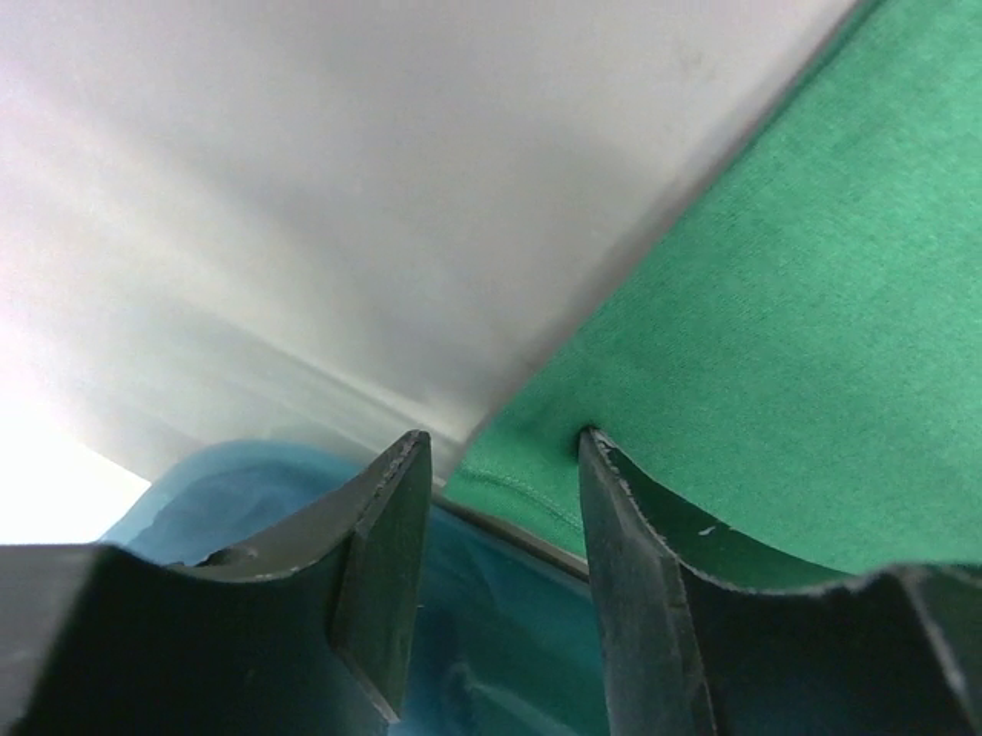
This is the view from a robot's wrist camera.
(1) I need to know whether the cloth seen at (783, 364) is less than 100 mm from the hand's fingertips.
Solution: yes
